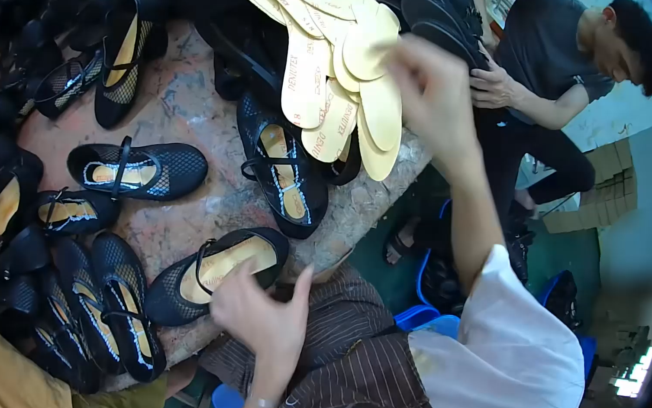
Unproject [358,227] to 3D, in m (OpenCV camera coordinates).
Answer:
(0.053, 0.039, 0.432)

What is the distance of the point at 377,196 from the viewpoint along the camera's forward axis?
44.4 cm

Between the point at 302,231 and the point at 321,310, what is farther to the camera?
the point at 321,310

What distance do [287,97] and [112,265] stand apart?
0.345 meters

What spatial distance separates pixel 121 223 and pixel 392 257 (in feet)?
3.460

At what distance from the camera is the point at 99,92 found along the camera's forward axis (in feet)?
1.021

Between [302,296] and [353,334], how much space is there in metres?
0.166

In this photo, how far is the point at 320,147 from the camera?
0.278 meters

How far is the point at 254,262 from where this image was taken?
308 millimetres

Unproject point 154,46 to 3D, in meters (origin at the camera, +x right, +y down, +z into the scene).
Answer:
(-0.306, -0.289, 0.351)

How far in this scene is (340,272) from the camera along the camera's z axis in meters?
0.499

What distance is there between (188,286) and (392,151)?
0.349 m

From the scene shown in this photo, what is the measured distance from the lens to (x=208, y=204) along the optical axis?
1.241ft

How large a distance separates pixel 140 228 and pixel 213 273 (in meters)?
0.141

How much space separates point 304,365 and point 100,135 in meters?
0.522

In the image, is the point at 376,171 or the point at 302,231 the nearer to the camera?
the point at 376,171

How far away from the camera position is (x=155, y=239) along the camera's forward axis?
35.5 centimetres

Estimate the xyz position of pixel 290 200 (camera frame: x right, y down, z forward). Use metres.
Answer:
(-0.053, -0.005, 0.397)

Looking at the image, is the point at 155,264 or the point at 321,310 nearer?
the point at 155,264

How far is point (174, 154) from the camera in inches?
13.15

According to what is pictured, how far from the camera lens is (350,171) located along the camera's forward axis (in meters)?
0.378
